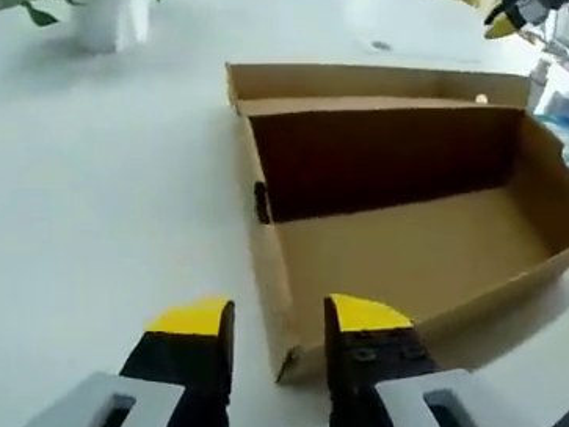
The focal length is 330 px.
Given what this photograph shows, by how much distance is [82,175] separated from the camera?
279mm

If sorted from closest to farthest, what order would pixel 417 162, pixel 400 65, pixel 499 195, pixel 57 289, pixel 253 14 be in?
pixel 57 289 → pixel 417 162 → pixel 499 195 → pixel 400 65 → pixel 253 14

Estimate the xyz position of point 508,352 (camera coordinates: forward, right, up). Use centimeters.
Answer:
(20.2, 17.4, -11.9)

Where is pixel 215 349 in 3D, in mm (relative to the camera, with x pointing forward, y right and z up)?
(84, -18, -38)

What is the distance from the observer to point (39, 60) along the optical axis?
0.425 m

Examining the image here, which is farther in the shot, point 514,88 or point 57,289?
point 514,88

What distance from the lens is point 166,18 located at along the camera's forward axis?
1.813 ft

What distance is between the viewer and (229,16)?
0.565 meters

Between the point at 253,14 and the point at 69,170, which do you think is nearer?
the point at 69,170

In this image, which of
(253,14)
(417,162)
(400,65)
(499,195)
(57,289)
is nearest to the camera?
(57,289)

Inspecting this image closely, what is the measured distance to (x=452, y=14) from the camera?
0.787 meters

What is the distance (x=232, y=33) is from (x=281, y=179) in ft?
1.289

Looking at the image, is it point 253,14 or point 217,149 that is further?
point 253,14

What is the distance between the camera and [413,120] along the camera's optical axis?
0.243 metres

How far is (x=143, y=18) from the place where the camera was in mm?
461

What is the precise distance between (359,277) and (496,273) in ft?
0.420

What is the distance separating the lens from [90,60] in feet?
1.398

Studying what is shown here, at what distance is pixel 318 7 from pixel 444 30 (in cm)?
32.2

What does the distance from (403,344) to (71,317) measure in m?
0.220

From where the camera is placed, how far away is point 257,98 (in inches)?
13.83

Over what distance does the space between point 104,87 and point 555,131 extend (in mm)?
640

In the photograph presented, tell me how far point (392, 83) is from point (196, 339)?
389 millimetres

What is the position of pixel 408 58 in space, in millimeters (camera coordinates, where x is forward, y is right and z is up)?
(503, 220, 261)
